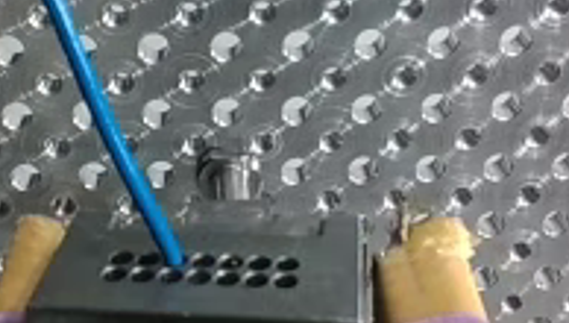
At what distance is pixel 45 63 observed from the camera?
228mm

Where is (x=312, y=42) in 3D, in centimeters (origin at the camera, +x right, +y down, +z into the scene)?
(0.7, -3.1, 23.2)

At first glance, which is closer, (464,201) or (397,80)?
(397,80)

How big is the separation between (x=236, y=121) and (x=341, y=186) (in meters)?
0.037

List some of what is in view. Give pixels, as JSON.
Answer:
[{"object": "black connector block", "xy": [197, 298]}]

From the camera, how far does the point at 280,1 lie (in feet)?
0.741

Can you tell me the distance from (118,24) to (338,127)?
0.218 ft

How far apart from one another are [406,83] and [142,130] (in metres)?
0.073

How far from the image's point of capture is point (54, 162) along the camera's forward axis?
24.3 centimetres

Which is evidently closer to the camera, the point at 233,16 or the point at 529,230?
the point at 233,16

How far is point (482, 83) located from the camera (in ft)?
0.792

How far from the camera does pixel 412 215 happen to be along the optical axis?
0.260m

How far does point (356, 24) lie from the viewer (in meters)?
0.231

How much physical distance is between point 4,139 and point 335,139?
92 millimetres

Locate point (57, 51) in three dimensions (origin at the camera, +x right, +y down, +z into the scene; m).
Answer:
(-0.059, -0.029, 0.227)

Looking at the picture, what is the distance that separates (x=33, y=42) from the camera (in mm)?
225

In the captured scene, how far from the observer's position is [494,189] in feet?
0.847
